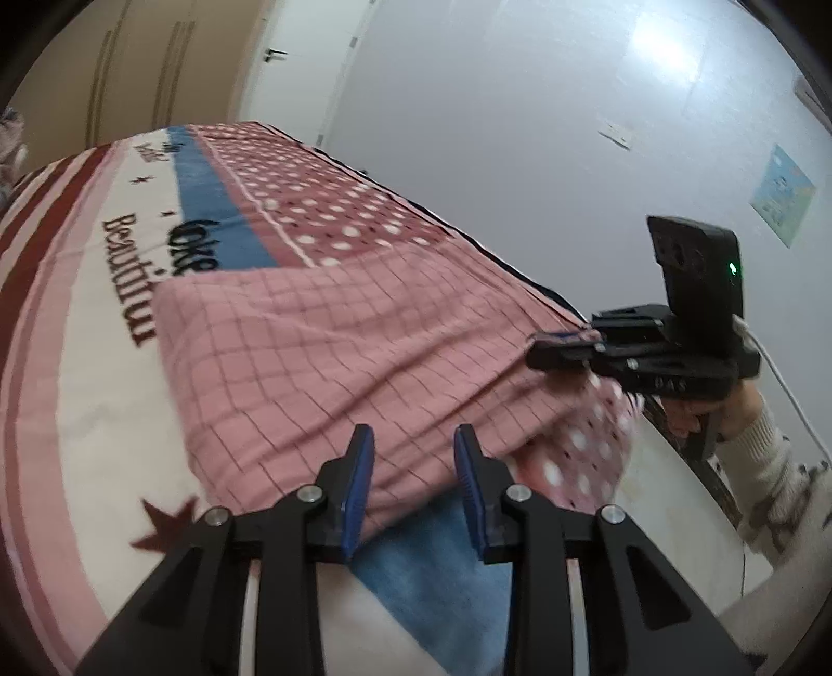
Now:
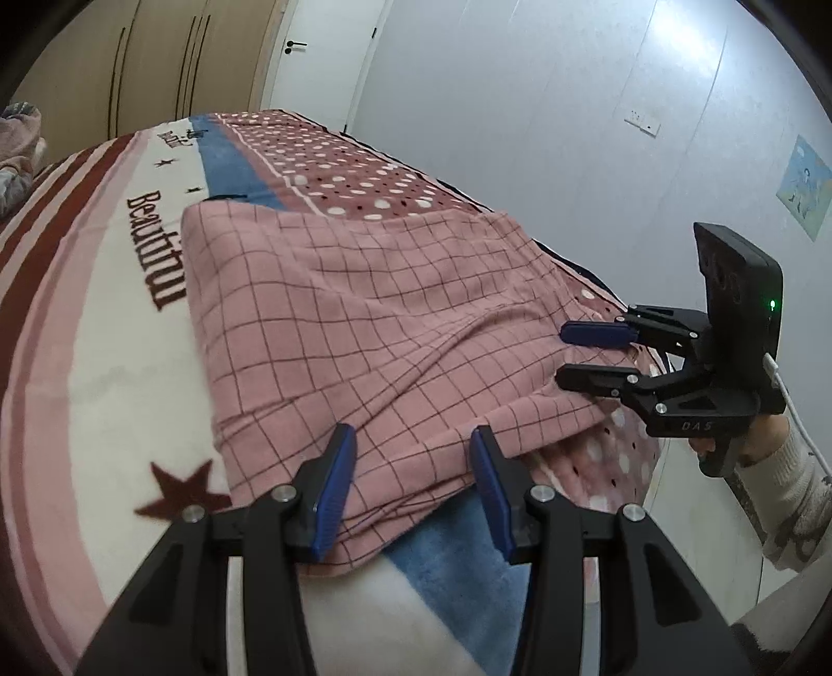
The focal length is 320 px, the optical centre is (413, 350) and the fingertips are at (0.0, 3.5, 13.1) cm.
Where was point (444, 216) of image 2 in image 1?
[400, 251]
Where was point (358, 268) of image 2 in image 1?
[314, 305]
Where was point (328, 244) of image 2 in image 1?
[285, 290]
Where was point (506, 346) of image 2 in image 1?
[459, 367]
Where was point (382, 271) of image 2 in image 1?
[339, 304]
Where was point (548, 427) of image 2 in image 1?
[511, 433]
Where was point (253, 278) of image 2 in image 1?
[212, 325]
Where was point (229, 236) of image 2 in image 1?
[193, 297]
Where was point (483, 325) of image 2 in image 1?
[436, 346]
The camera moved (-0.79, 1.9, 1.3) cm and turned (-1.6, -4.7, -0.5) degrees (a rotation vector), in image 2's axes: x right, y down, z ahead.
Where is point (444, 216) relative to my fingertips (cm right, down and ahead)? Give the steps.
Match in image 1: (400, 251)
Lens distortion: too large to triangulate
Depth by eye ≈ 23.7 cm
Right of the camera ≈ 2.4 cm
Down from the camera ≈ -10.7 cm
Offset = (right, down, depth) − fingertips = (2.4, -10.7, 23.7) − (0.0, 3.5, 13.1) = (2.4, -14.2, 10.6) cm
Would the fingertips close on that exact spot? no
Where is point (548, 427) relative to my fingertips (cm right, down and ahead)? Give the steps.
Match in image 1: (511, 433)
Lens distortion: small
With the camera's turn undone = (511, 433) rotated by (1.6, 4.7, 0.5) degrees = (539, 427)
Parallax in x = 539 − 548 = -9 px, too small to triangulate
Depth by eye ≈ 15.2 cm
Right of the camera ≈ 7.0 cm
Down from the camera ≈ 4.0 cm
Offset = (right, down, depth) − fingertips = (7.0, 4.0, 15.2) − (0.0, 3.5, 13.1) = (7.0, 0.5, 2.1) cm
Would the fingertips close on that exact spot? no
